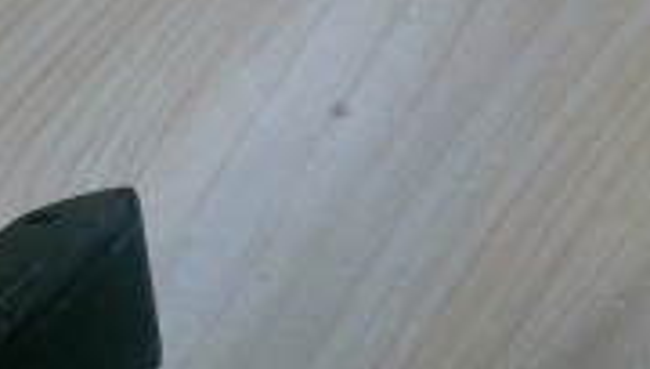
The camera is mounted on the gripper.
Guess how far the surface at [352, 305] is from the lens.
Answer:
0.160 m
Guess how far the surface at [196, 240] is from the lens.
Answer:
0.171 m
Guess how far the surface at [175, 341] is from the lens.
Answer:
0.163 m
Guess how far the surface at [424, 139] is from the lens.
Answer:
0.173 m
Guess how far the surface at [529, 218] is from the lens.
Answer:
0.161 m
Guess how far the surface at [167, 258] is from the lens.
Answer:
0.171 m
